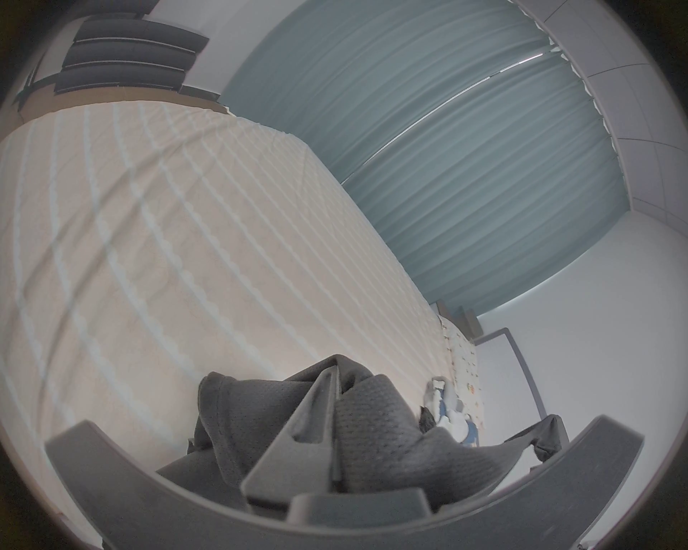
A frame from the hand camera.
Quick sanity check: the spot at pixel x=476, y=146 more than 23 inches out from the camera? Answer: Yes
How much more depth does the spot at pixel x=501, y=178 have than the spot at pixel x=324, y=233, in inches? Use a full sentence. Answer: The spot at pixel x=501, y=178 sits deeper in the scene than the spot at pixel x=324, y=233, by 16.3 inches.
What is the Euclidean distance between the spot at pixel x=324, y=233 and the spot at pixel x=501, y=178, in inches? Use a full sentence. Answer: The spot at pixel x=324, y=233 and the spot at pixel x=501, y=178 sit about 55.3 inches from each other.
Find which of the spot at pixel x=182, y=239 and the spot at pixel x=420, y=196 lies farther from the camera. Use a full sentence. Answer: Of the pair the spot at pixel x=182, y=239 and the spot at pixel x=420, y=196, the one farther out is the spot at pixel x=420, y=196.
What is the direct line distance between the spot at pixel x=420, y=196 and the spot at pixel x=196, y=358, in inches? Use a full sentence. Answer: A string stretched from the spot at pixel x=420, y=196 to the spot at pixel x=196, y=358 would measure 58.2 inches.
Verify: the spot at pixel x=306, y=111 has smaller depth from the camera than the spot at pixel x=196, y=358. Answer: No
